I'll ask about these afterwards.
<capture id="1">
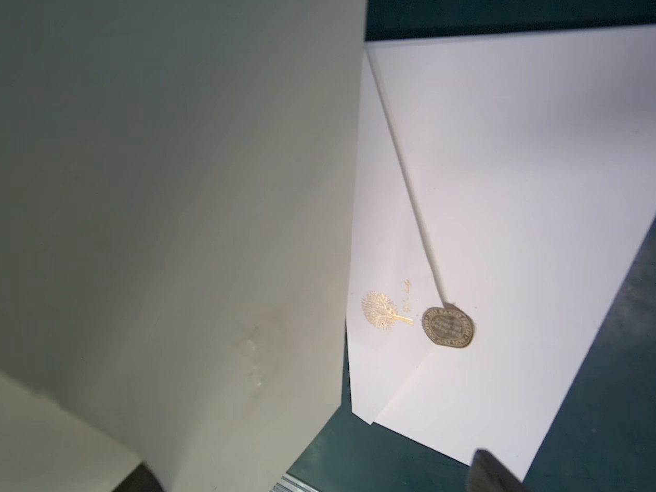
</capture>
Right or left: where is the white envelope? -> right
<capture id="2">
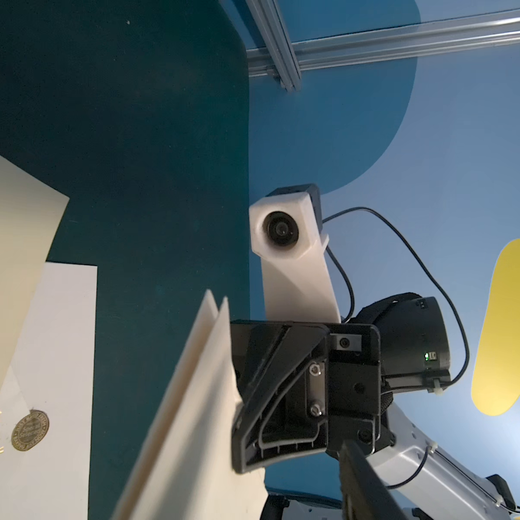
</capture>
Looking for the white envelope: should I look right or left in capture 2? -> left
